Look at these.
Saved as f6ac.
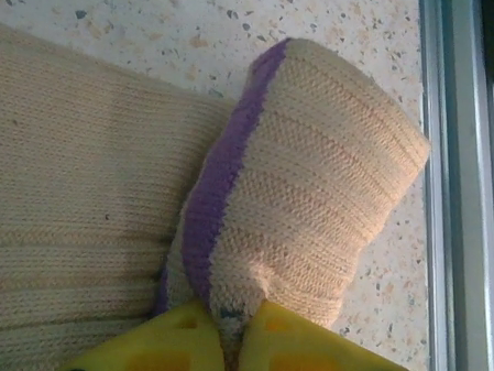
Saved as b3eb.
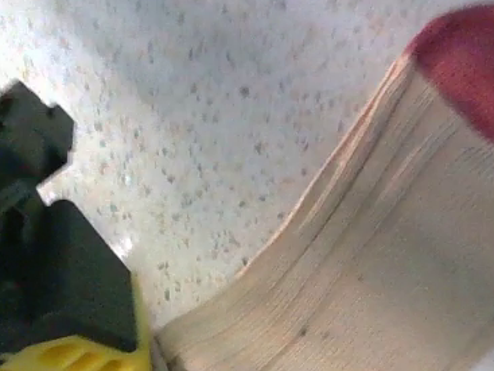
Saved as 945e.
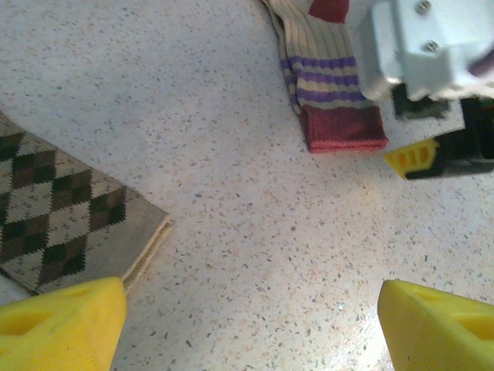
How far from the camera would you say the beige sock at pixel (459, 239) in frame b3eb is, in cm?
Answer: 17 cm.
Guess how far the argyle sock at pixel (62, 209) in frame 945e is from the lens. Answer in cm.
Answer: 19 cm.
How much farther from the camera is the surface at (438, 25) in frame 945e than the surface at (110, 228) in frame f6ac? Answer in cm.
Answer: 4 cm.
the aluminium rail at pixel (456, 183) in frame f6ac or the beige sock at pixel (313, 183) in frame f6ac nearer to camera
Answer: The beige sock.
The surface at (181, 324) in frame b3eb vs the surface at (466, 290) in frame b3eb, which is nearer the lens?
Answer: The surface at (466, 290) in frame b3eb.
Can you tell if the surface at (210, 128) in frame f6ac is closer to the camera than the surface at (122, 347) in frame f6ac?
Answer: Nope.
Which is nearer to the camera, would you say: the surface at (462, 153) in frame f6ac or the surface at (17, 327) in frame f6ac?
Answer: The surface at (17, 327) in frame f6ac.
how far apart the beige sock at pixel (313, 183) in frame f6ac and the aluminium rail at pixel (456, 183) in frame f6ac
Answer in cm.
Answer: 15 cm.
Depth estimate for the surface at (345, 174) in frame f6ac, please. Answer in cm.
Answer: 9 cm.
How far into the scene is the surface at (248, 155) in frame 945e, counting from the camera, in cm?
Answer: 24 cm.
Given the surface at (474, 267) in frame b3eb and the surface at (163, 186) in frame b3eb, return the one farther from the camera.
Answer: The surface at (163, 186) in frame b3eb.
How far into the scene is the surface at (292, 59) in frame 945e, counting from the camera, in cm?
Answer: 29 cm.
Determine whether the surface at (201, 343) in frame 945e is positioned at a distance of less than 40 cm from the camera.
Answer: Yep.
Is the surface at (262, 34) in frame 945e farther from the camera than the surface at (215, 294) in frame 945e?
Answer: Yep.
